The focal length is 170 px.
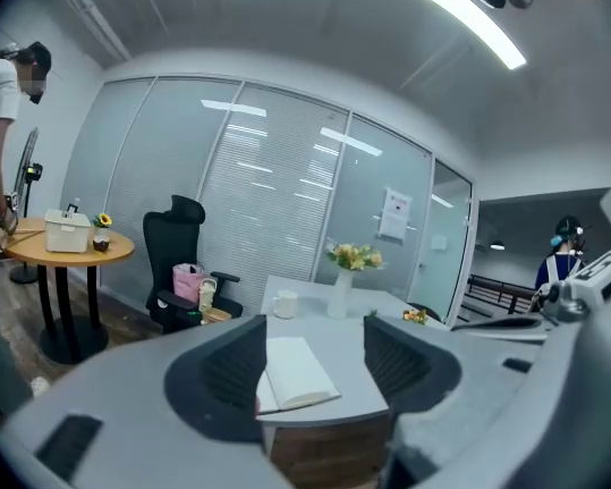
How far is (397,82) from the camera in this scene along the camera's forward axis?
1.40 m

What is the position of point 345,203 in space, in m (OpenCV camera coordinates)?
(0.352, -0.365, 1.465)

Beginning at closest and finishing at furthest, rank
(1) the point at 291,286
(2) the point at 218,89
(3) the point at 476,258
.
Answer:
(1) the point at 291,286 < (2) the point at 218,89 < (3) the point at 476,258

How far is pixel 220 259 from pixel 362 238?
1.25 m

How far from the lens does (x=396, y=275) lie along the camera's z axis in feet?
5.25

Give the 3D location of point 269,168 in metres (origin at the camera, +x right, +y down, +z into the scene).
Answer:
(-0.312, -0.633, 1.344)

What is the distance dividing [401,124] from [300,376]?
229.1cm

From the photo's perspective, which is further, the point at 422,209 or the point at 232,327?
the point at 422,209

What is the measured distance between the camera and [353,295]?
111.7 centimetres

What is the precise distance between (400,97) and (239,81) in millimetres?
1834

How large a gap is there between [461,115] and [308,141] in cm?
246.0

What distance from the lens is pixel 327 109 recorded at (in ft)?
4.45

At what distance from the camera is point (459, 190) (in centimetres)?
175.7

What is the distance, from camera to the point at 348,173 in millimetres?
1444

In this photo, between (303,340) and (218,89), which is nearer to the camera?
(303,340)

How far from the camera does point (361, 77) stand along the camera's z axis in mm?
1373

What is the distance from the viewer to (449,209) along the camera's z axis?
1773 mm

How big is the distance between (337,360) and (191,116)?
2.04 metres

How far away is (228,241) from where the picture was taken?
4.437 ft

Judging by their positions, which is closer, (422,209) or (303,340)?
(303,340)

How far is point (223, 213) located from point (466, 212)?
116.18 inches

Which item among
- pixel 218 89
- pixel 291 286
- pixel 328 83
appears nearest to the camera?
pixel 291 286

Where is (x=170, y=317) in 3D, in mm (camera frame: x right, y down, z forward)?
(-713, 389, 755)
